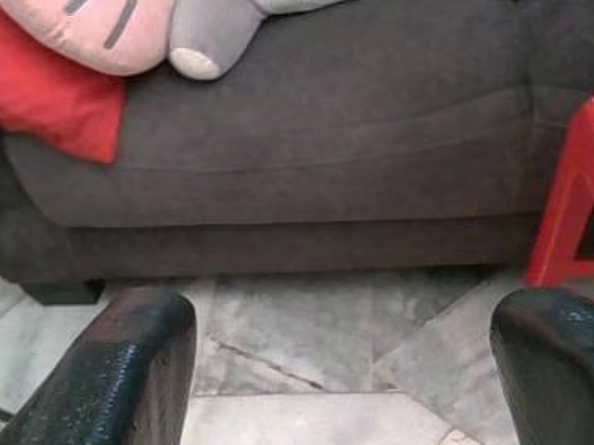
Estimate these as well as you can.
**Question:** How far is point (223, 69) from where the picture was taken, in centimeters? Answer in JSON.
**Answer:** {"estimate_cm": 79.0}

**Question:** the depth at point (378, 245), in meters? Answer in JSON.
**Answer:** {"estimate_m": 0.894}

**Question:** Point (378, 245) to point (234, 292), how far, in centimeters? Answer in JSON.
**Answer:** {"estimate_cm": 29.1}

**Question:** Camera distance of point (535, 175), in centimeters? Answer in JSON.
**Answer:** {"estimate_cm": 76.1}

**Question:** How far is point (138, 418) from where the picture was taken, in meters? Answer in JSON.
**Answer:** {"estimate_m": 0.066}

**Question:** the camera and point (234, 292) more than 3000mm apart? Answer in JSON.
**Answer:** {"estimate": false}

